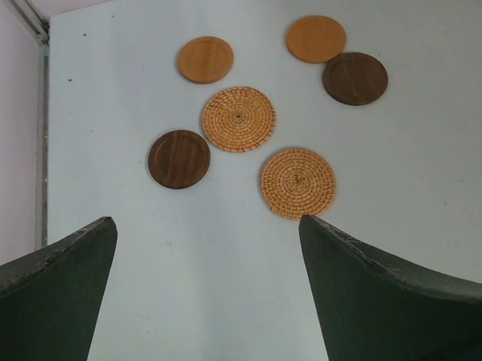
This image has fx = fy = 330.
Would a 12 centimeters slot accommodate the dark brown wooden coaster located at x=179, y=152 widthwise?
Yes.
